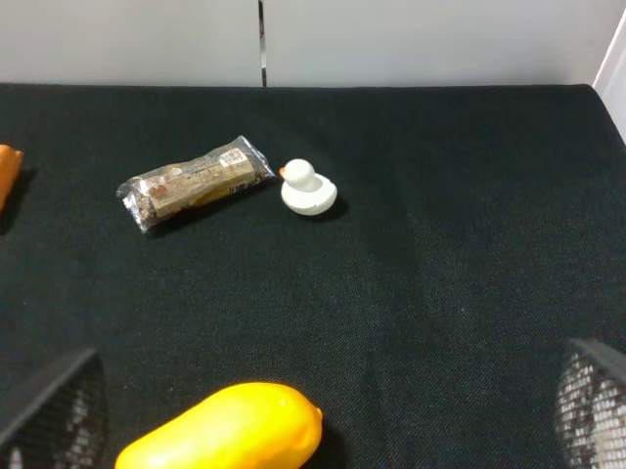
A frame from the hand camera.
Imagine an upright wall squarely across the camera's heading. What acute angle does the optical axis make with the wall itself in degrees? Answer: 43°
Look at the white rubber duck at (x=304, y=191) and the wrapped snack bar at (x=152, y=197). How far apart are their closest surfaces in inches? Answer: 1 inch
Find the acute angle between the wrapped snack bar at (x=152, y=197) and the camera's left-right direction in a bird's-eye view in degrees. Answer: 36°
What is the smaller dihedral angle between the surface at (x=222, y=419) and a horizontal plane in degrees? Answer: 9°
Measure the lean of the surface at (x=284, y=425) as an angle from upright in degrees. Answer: 66°
